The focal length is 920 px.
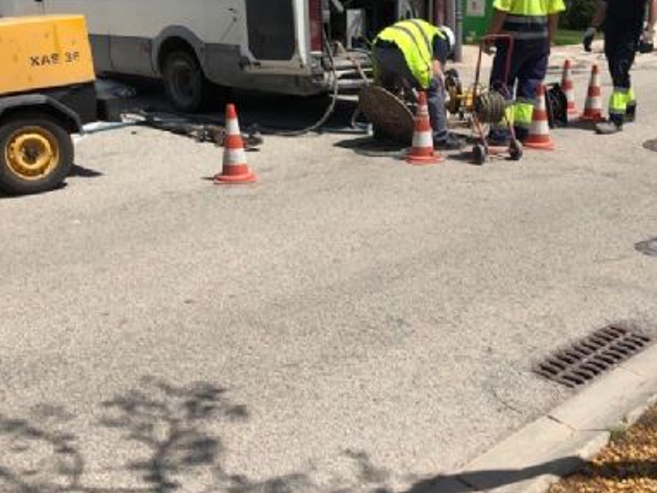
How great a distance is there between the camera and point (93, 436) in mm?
3848

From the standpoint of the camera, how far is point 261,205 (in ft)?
23.8

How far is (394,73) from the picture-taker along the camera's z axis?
28.3 feet

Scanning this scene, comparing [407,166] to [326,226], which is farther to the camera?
[407,166]

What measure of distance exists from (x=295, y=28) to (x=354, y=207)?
2725mm

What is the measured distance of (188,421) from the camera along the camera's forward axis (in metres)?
3.95

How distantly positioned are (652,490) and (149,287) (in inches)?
129

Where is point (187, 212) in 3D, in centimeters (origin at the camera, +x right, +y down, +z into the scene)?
(-107, -26, 711)

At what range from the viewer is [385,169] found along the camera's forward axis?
8270mm

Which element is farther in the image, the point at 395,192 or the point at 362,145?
the point at 362,145

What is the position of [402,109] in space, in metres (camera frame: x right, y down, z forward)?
(0.71, -1.31, 8.70)

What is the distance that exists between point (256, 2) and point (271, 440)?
6.45 m

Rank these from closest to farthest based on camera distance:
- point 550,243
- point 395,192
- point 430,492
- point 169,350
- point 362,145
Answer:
point 430,492 → point 169,350 → point 550,243 → point 395,192 → point 362,145

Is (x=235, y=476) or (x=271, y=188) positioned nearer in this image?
(x=235, y=476)

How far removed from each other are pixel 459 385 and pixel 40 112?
15.9 feet

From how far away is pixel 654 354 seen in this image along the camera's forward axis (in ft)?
14.6

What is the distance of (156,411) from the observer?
4.05 metres

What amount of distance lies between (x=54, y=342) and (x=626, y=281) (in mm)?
3247

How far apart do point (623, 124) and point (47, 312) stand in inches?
279

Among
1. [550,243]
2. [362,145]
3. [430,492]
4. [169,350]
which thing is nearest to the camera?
[430,492]

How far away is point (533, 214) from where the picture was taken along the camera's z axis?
6.78 m

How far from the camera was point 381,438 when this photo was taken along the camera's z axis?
12.3ft

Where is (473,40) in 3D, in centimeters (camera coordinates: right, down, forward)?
(296, -422, 1846)
